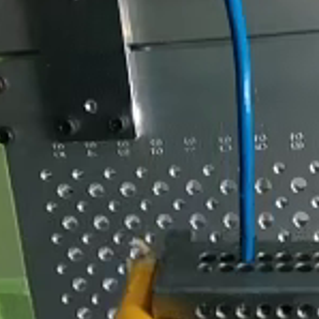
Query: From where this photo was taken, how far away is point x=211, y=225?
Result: Approximately 36.8 centimeters
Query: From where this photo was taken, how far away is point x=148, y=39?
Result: Approximately 35.6 centimeters
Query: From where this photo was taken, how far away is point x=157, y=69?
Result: Approximately 35.8 centimeters
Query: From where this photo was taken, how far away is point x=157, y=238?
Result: Approximately 38.2 centimeters
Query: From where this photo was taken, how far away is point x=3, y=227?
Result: Approximately 41.3 centimeters
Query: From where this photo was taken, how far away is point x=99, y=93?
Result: Approximately 36.7 centimeters
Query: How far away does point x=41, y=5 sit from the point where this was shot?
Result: Approximately 36.8 centimeters
